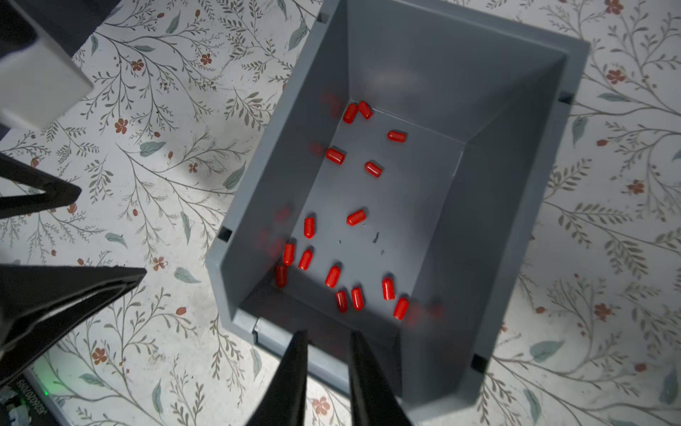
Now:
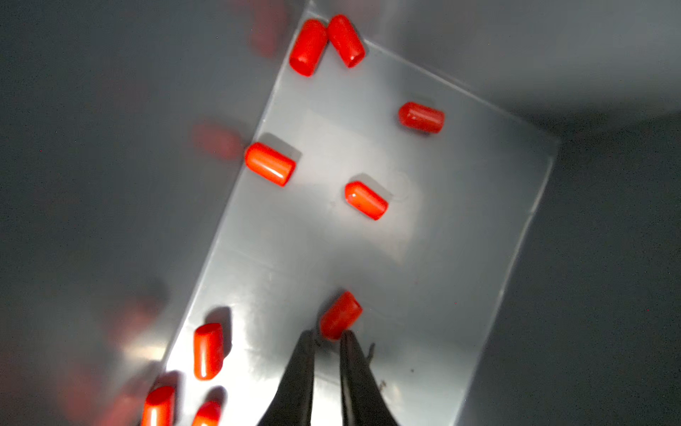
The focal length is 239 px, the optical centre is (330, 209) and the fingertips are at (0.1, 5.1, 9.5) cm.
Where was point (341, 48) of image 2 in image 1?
[363, 113]
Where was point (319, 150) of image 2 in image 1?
[354, 150]
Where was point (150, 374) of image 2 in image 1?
[285, 238]
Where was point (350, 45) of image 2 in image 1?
[366, 111]
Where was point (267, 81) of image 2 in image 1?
[334, 126]
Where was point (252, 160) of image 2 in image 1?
[328, 154]
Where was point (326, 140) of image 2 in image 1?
[357, 146]
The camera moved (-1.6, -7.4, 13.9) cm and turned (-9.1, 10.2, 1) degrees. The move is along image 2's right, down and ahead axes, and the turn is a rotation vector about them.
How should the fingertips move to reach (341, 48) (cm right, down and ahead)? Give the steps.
In image 1: (363, 113)
Lens distortion: small
Corrected for the turn = (363, 113) rotated by (9.1, -10.2, -1) degrees = (319, 66)
Disparity in x = 319 - 341 = -22 px
Pixels from centre = 319 - 330 = -11 px
Depth = (focal length · move right - pixels from centre · move ahead) / disparity = (239 · (-1.6) - (-11) · 13.9) / (-22) = (-382.4 - (-152.9)) / (-22) = -229.5 / (-22) = 10.4 cm
Right of the camera ≈ 0.5 cm
Down from the camera ≈ -6.5 cm
From the fingertips = (right, down, depth) - fingertips = (0.5, -6.5, 10.4) - (0.1, 5.1, 9.5) = (0.4, -11.6, 0.9) cm
Would the fingertips close on that exact spot? no
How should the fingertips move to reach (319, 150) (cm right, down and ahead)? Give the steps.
In image 1: (354, 150)
Lens distortion: small, but non-square pixels can throw off triangulation
Depth by eye ≈ 10.2 cm
Right of the camera ≈ -0.5 cm
Down from the camera ≈ -2.3 cm
From the fingertips = (right, down, depth) - fingertips = (-0.5, -2.3, 10.2) - (0.1, 5.1, 9.5) = (-0.6, -7.4, 0.7) cm
Would the fingertips close on that exact spot? no
